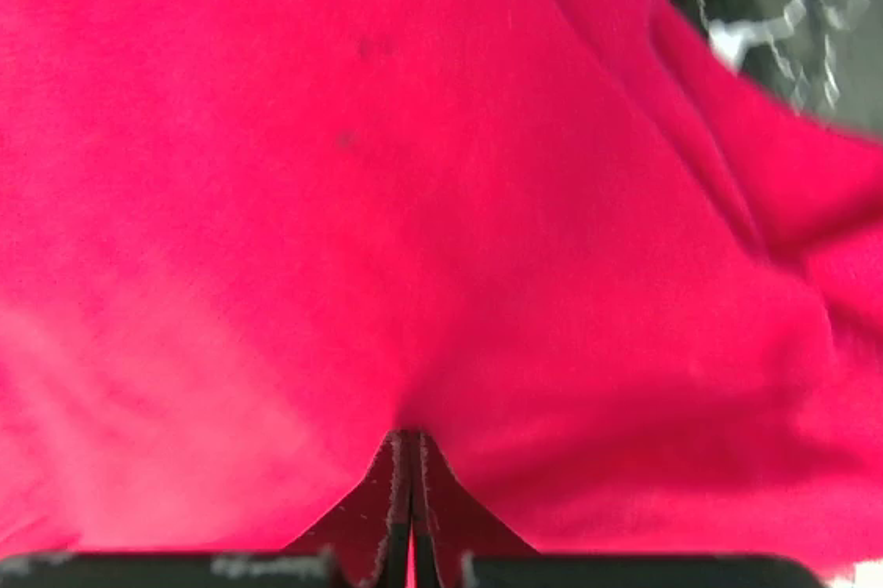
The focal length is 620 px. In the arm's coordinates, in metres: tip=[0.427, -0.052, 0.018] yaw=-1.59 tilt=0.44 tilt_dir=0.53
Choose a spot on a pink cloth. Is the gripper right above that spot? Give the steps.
Pink cloth: at (239, 231)
Spot straight below the gripper: (414, 437)
Offset right in the picture ~ -0.041 m
Offset up in the picture ~ 0.049 m
Picture right, in the arm's axes = (cos(yaw), sin(yaw)) = (cos(-1.59), sin(-1.59)) = (-0.019, -1.000)
Picture up, in the arm's axes = (-sin(yaw), cos(yaw)) = (1.000, -0.019)
Move = offset right * picture right + offset up * picture up = -0.041 * (-0.019, -1.000) + 0.049 * (1.000, -0.019) = (0.050, 0.040) m
Goal = tip + move = (0.427, -0.052) + (0.050, 0.040) = (0.477, -0.012) m
Distance to move = sqrt(0.050**2 + 0.040**2) = 0.064 m
Lined up (within 0.02 m)? 0.064 >= 0.02, so no
